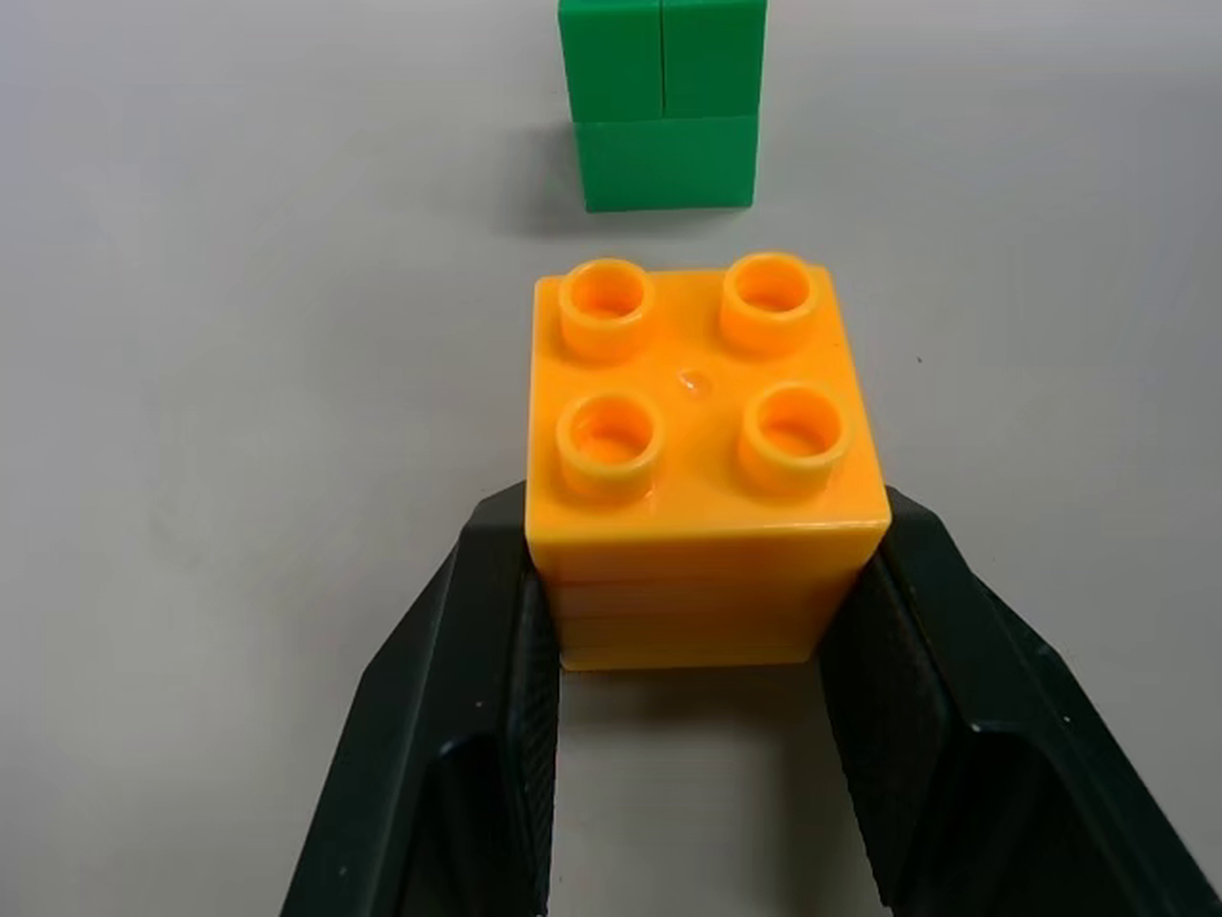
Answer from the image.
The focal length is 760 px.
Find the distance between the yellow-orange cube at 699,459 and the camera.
2.8 in.

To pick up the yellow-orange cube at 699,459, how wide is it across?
1.3 in.

